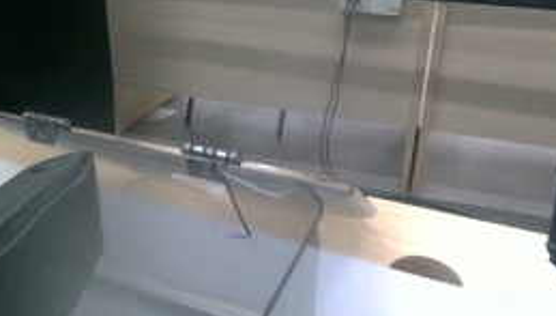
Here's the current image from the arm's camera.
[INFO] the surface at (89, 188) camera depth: 0.09 metres
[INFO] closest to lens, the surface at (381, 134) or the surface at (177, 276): The surface at (177, 276)
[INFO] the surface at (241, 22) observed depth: 1.44 metres
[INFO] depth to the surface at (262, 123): 2.00 metres
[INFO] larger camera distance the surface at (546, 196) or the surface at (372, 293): The surface at (546, 196)
